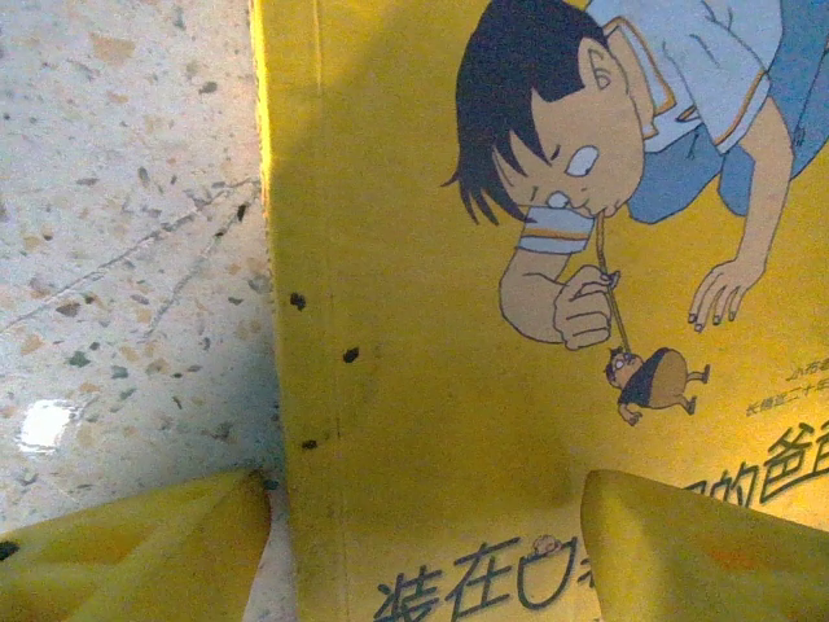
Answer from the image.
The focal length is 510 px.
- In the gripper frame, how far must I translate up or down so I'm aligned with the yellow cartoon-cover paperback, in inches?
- Up 2 inches.
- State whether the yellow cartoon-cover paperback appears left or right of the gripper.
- Right.
